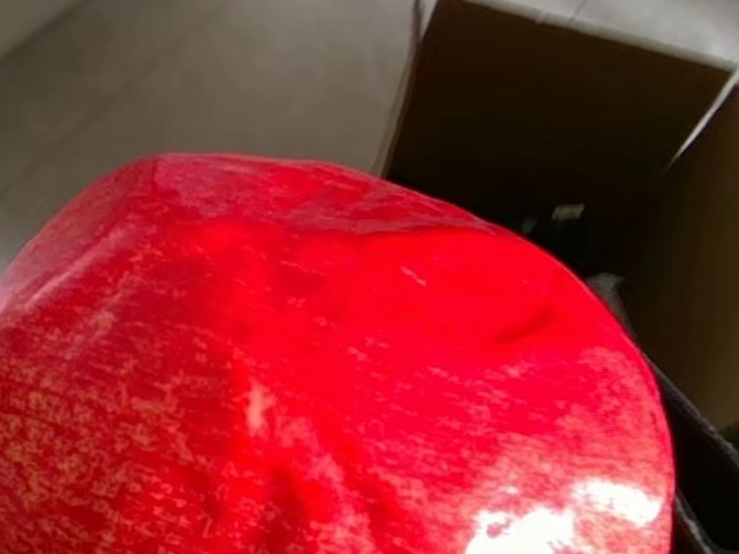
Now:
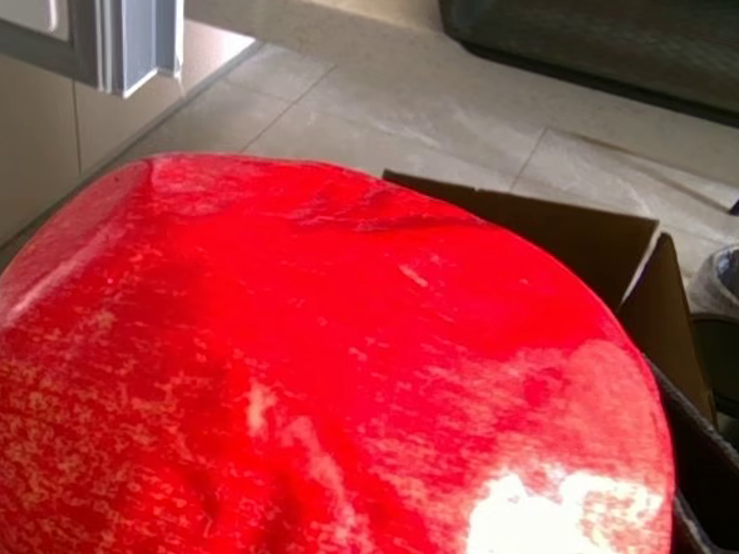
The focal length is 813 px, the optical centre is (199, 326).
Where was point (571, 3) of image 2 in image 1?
out of view
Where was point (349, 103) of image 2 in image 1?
out of view
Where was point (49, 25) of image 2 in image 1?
out of view
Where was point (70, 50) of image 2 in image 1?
out of view
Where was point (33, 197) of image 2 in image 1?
out of view
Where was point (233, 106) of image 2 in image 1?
out of view
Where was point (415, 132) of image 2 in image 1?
out of view
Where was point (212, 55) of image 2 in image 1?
out of view
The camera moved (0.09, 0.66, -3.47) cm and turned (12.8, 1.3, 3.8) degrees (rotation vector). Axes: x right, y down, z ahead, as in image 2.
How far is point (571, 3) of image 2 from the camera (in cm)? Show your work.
Match in image 1: out of view, so can't triangulate
Estimated depth ≈ 55.8 cm
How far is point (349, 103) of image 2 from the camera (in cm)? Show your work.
Match in image 1: out of view, so can't triangulate
Estimated depth ≈ 217.0 cm
